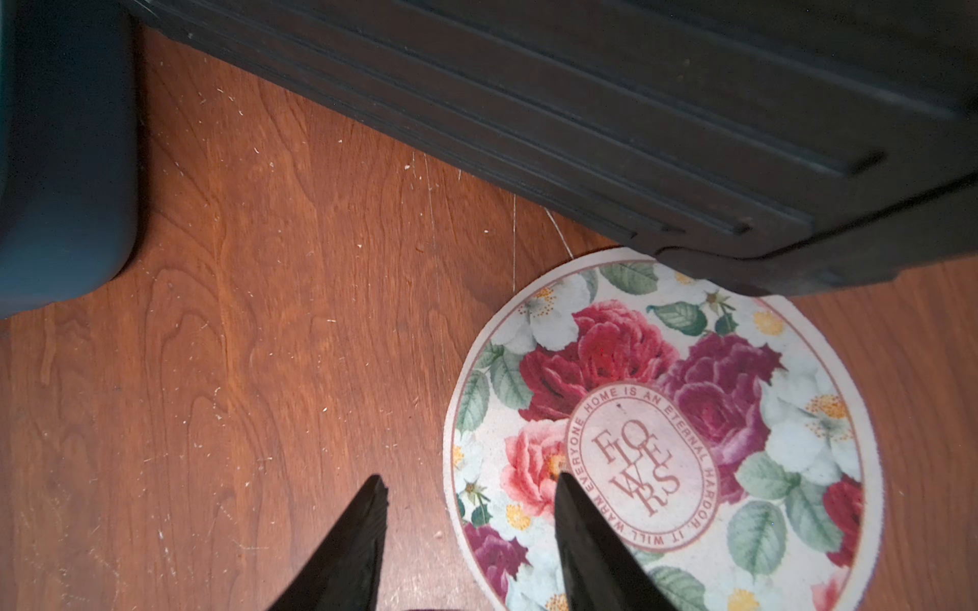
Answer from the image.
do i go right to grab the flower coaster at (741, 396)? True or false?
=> true
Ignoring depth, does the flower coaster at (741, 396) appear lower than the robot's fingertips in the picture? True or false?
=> false
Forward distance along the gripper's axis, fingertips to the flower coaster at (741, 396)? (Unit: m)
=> 0.055 m
